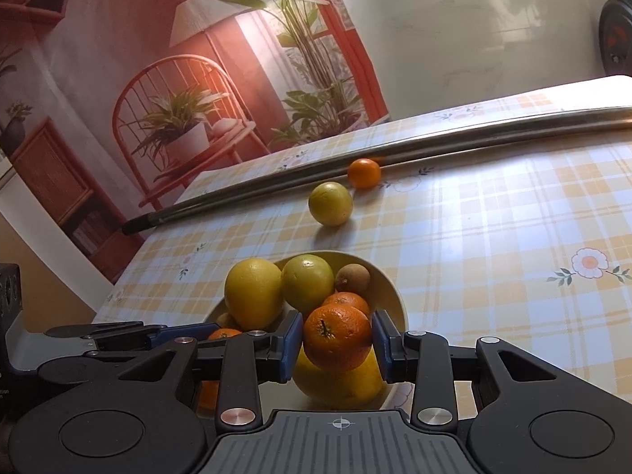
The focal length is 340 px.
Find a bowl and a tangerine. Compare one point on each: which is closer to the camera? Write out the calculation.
Bowl: at (381, 295), depth: about 24.6 cm
Tangerine: at (336, 332), depth: about 12.9 cm
Comparison: 12.9 < 24.6
Answer: tangerine
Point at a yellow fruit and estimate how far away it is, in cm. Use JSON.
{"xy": [254, 297], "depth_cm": 26.3}
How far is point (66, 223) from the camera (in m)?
0.822
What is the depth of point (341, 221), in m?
0.349
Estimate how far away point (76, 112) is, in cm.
71.8
